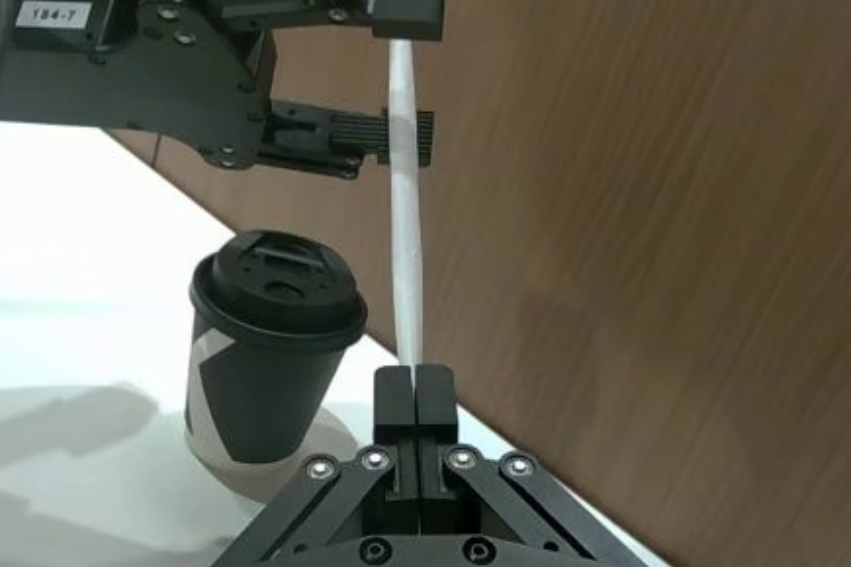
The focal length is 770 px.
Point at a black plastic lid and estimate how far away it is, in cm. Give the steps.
Position in the image: (274, 288)
Endpoints: (193, 273), (366, 308)
Apparent size = √((366 − 193)² + (308 − 273)²) = 177 px
Actual size ≈ 8.8 cm
Distance from the camera = focal length × actual size ÷ apparent size = 770 × 8.8 ÷ 177 = 38.3 cm
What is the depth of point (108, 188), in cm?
66.1
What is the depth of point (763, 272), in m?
0.386
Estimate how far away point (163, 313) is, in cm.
51.7
